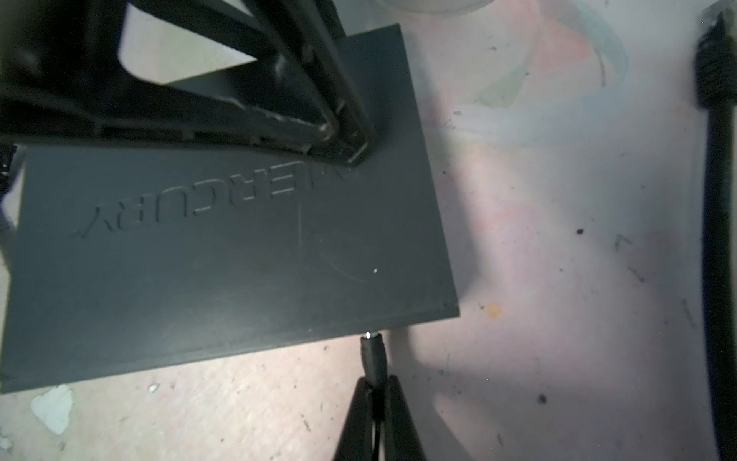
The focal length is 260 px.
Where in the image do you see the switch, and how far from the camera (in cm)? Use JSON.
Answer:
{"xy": [238, 260], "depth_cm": 9.5}

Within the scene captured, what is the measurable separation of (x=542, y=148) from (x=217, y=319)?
14.3 centimetres

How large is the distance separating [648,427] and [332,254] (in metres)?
0.122

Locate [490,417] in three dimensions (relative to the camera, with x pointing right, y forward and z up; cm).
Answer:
(4.2, 9.4, -5.9)

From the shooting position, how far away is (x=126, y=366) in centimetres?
9.0

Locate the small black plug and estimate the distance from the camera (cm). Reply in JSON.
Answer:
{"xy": [373, 356], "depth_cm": 9.0}

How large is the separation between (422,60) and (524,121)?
54mm

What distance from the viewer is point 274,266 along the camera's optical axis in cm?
9.3

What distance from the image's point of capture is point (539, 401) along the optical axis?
93mm

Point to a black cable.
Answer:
(718, 239)

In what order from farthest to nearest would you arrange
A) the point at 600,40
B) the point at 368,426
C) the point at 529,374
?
the point at 600,40 → the point at 529,374 → the point at 368,426

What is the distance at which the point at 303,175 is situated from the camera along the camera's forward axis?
0.098 metres

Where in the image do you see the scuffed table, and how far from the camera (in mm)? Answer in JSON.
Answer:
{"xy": [538, 239], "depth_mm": 104}

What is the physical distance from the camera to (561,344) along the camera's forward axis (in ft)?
0.315

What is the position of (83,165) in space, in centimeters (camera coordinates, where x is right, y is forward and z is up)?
(-12.4, 11.0, 3.0)

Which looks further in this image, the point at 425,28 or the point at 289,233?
the point at 425,28

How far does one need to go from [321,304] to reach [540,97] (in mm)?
124

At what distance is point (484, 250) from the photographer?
105 mm

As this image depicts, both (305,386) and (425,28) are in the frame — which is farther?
(425,28)

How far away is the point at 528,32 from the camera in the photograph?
12.1 centimetres

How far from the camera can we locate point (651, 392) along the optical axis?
0.091m
